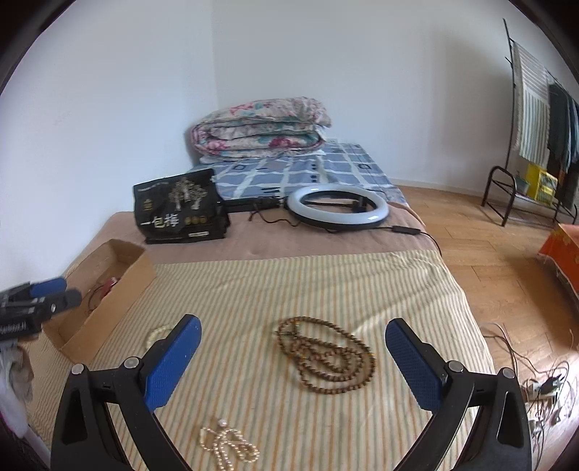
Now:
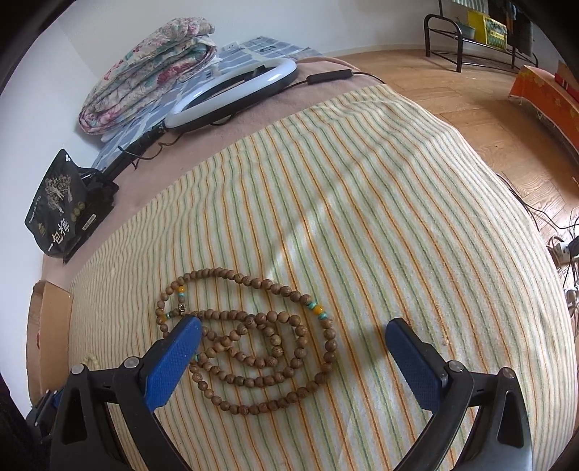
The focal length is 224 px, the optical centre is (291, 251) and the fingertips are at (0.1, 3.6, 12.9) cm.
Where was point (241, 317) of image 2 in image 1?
[332, 347]
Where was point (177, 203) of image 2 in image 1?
[299, 272]
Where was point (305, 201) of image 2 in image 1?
[376, 307]
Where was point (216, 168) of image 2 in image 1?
[330, 266]
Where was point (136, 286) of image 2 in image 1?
[255, 306]
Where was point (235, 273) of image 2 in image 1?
[336, 326]
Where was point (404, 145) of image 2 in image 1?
[430, 295]
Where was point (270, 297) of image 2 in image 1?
[350, 343]
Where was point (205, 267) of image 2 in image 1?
[316, 317]
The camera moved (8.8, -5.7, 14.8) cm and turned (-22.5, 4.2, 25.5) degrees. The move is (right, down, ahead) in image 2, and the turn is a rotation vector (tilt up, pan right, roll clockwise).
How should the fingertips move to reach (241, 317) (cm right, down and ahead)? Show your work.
Same point in image 1: (332, 347)
Lens distortion: too large to triangulate
Depth by eye ≈ 13.2 cm
Right of the camera ≈ -3.1 cm
Down from the camera ≈ 4.1 cm
Offset = (right, down, depth) - fingertips = (-3.1, 4.1, 13.2) - (0.1, 3.6, 12.9) = (-3.2, 0.5, 0.3) cm
Would closing now pinch that exact spot? maybe
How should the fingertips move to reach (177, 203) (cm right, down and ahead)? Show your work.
Same point in image 1: (299, 272)
Lens distortion: too large to triangulate
Depth by eye ≈ 20.8 cm
Right of the camera ≈ -11.9 cm
Down from the camera ≈ -5.1 cm
Offset = (right, down, depth) - fingertips = (-11.9, -5.1, 20.8) - (0.1, 3.6, 12.9) = (-12.0, -8.7, 7.9) cm
Would closing now pinch that exact spot? no
